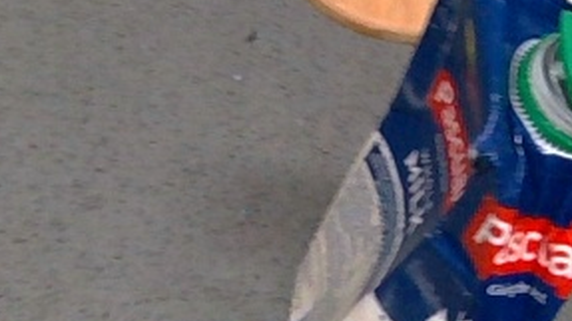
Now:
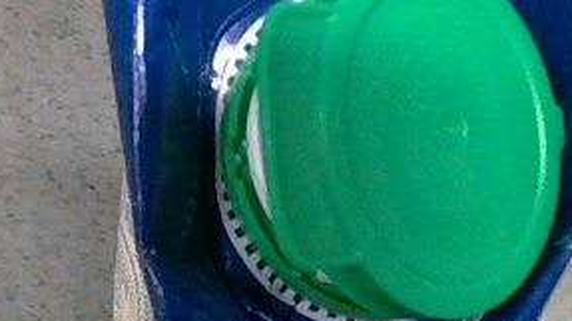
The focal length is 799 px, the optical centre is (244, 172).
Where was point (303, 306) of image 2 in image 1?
on the gripper
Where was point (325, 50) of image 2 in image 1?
moved
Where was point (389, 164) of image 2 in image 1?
moved
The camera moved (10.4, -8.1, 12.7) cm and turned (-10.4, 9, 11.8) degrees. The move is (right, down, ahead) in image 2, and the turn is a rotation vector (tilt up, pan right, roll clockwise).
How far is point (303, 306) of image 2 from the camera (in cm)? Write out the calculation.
Match in image 1: it moves with the camera, so can't triangulate
Estimated depth ≈ 7.4 cm
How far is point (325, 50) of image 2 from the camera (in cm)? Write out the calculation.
Match in image 1: it moved, so can't triangulate
Estimated depth ≈ 6.1 cm
